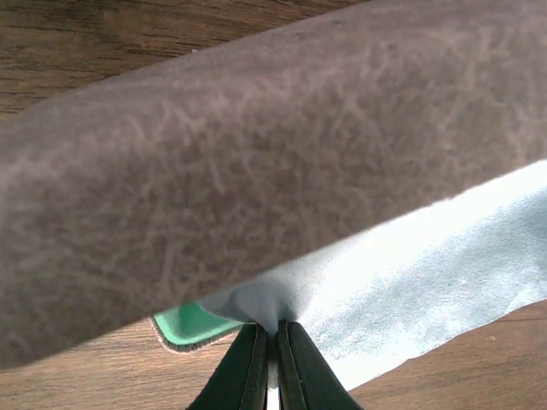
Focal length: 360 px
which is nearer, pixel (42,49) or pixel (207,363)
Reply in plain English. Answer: Out of pixel (42,49) and pixel (207,363), closest to the camera is pixel (42,49).
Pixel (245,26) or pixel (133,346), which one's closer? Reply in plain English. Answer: Looking at pixel (133,346) and pixel (245,26), what sits nearer the lens is pixel (245,26).
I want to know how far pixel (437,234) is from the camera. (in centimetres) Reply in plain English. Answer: Pixel (437,234) is at a depth of 12.5 cm.
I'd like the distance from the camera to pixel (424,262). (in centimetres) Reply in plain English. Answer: From the viewpoint of this photo, pixel (424,262) is 12.7 cm away.
